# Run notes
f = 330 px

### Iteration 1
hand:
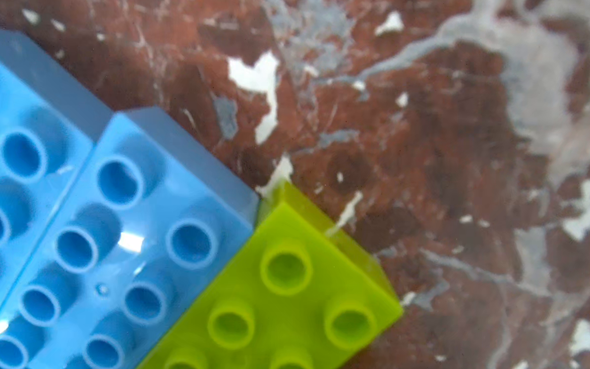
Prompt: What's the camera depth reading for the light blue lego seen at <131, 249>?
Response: around 2.4 in


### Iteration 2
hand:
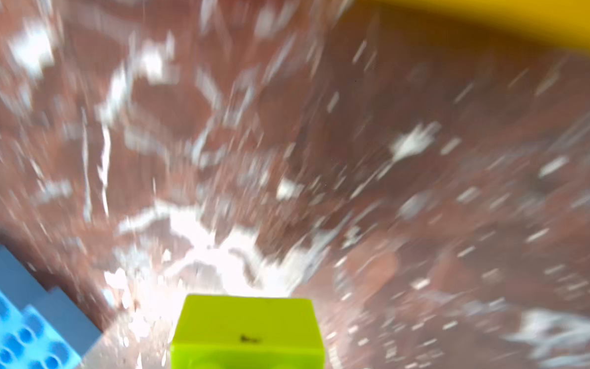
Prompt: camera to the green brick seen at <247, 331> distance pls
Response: around 2.7 in

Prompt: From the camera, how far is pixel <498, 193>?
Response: around 5.7 in

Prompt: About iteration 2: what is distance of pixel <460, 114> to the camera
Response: around 5.5 in

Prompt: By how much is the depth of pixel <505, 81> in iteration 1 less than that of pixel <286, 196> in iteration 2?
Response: 2.6 in

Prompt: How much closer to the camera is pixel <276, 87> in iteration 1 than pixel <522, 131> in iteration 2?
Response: 2.6 in

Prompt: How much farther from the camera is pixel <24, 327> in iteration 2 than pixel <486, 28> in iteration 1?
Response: 1.9 in

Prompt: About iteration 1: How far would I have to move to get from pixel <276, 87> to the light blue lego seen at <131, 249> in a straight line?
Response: around 1.7 in

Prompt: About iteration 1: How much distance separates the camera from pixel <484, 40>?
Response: around 2.9 in

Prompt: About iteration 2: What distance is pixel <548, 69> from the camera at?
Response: around 5.5 in

